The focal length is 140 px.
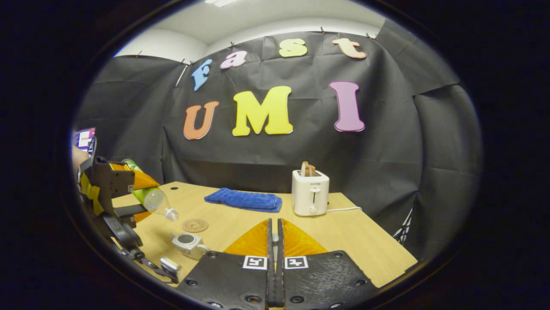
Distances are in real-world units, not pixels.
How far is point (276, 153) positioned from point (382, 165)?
55.9 centimetres

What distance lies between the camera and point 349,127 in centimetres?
56.4

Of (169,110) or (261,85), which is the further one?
(169,110)

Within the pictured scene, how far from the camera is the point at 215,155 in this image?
79.9 centimetres

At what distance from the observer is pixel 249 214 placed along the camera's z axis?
0.489m

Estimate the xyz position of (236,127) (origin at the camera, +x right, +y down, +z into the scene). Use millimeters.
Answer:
(-236, -200, 771)

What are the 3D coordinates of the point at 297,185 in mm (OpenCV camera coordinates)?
(75, 112, 474)

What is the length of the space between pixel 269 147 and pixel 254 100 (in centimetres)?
34.1

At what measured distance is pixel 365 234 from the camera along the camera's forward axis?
0.280 metres

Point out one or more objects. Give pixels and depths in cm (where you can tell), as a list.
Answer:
- table (357,241): 26.2 cm
- folded blue towel (242,199): 59.8 cm
- teapot (187,243)
- cable (343,209)
- tilted bottle (151,197)
- white toaster (310,193): 44.7 cm

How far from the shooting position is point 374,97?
0.510 metres

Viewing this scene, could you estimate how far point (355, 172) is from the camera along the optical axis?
600 mm

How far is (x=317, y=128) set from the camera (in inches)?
24.94

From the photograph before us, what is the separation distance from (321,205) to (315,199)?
3.4cm

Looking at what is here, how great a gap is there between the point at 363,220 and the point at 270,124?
0.661m

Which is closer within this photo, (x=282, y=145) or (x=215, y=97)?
(x=282, y=145)

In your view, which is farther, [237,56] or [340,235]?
[237,56]

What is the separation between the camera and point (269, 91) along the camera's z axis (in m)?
0.717
